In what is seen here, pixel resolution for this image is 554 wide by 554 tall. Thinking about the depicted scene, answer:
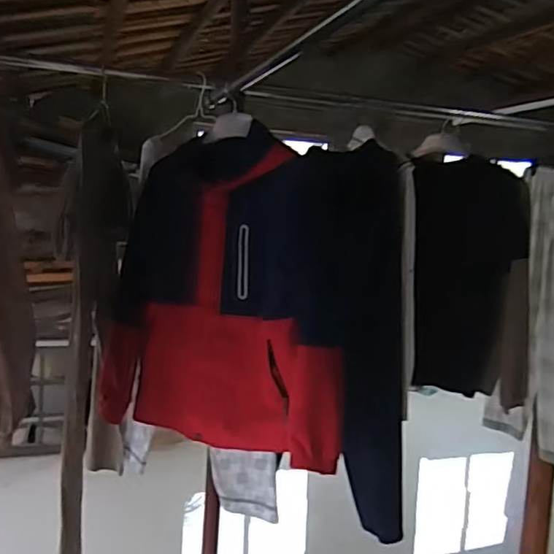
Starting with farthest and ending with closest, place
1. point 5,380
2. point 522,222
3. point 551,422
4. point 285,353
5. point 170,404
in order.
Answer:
1. point 551,422
2. point 522,222
3. point 170,404
4. point 285,353
5. point 5,380

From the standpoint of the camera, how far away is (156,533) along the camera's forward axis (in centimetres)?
222.9

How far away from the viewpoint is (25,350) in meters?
1.16

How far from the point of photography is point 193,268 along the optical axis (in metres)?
1.34

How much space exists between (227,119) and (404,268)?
0.58 meters

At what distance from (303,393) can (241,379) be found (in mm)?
189

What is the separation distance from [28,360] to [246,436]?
1.666 ft

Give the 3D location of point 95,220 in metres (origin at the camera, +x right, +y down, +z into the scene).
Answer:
(-0.461, -0.144, 1.424)

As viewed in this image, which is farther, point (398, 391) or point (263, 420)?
point (398, 391)

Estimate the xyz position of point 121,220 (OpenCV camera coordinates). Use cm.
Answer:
(-41.4, -15.2, 149.6)

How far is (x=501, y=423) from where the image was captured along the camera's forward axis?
213.0 cm

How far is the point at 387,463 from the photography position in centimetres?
143.8

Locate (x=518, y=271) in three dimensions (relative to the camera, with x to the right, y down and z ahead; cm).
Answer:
(67.6, -1.5, 161.8)

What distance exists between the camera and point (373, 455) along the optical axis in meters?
1.43

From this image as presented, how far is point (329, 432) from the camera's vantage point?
3.896 feet

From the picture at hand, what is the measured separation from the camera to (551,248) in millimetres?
1922

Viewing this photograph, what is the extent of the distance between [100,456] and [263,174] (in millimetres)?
977

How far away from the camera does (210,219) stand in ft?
4.33

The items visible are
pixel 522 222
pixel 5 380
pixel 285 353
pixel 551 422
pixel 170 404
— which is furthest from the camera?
pixel 551 422

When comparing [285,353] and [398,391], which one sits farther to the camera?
[398,391]

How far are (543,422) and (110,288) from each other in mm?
1472

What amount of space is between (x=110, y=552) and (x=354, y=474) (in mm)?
1173
